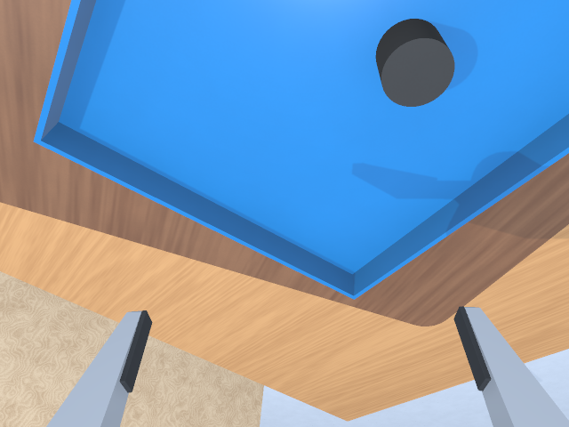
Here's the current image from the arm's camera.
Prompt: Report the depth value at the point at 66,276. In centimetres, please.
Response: around 31.6 centimetres

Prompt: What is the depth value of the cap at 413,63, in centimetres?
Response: around 15.7 centimetres

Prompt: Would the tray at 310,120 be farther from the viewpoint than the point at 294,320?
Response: no

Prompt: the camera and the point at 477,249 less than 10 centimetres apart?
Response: no

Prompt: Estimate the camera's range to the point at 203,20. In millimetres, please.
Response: around 173 millimetres

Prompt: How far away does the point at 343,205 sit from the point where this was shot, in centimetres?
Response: around 24.0 centimetres

